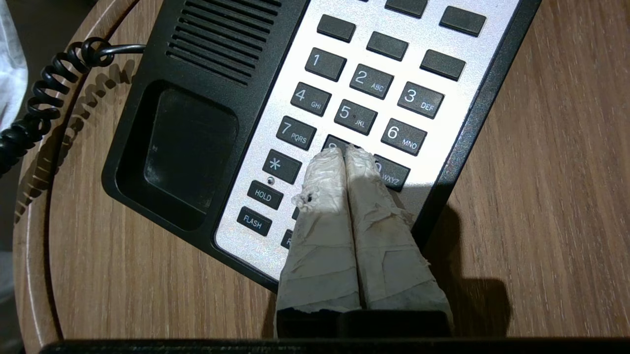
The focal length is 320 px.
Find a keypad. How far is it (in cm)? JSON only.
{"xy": [370, 81], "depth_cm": 11.7}
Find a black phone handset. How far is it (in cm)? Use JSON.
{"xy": [86, 57], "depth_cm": 17.7}
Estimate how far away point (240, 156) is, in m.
0.130
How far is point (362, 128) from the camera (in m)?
0.118
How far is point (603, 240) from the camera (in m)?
0.137
